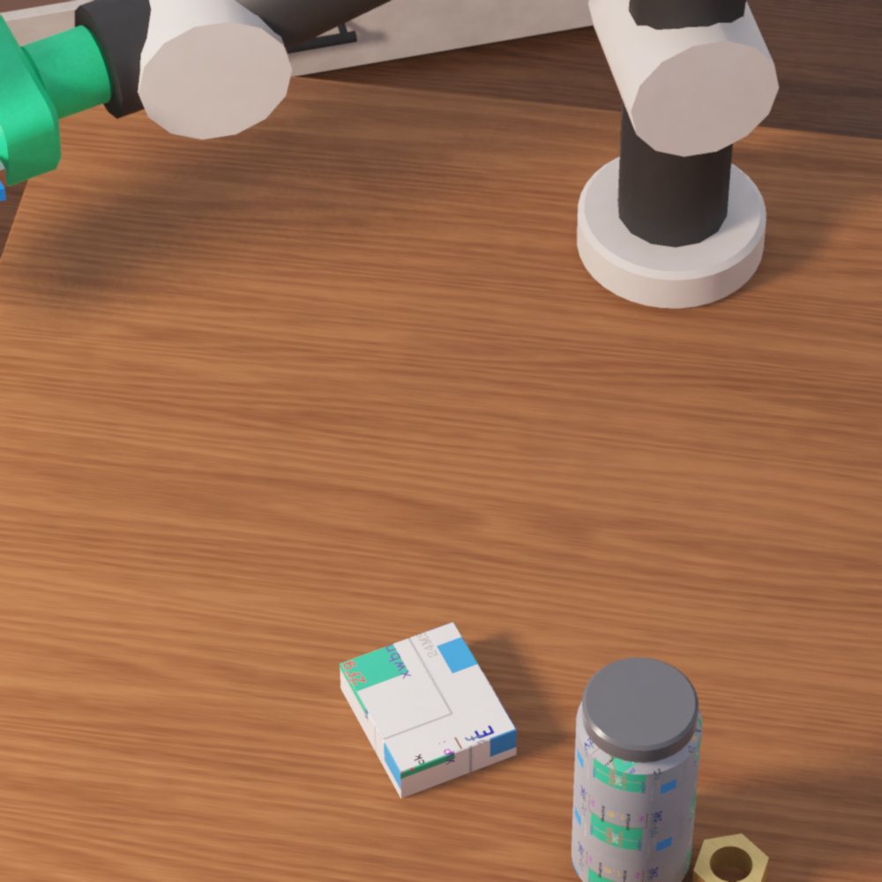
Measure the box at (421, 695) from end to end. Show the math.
Physical span ≈ 9.2 cm
Endpoints: (393, 644), (464, 773)
Apparent span = √((464 − 393)² + (773 − 644)²) = 147 px
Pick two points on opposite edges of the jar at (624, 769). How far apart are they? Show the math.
Physical span ≈ 6.8 cm
Endpoints: (574, 768), (698, 772)
Apparent span = √((698 − 574)² + (772 − 768)²) = 124 px
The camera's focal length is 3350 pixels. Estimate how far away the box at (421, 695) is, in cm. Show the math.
Depth = focal length × physical span / apparent span = 3350 × 9.2 / 147 = 209.7 cm
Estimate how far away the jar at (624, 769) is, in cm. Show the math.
Depth = focal length × physical span / apparent span = 3350 × 6.8 / 124 = 183.7 cm
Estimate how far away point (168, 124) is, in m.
2.095
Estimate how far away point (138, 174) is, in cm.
232.6
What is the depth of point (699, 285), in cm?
221.9
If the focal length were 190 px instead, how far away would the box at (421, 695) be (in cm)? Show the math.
Depth = focal length × physical span / apparent span = 190 × 9.2 / 147 = 11.9 cm
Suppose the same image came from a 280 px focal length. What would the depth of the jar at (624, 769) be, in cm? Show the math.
Depth = focal length × physical span / apparent span = 280 × 6.8 / 124 = 15.4 cm
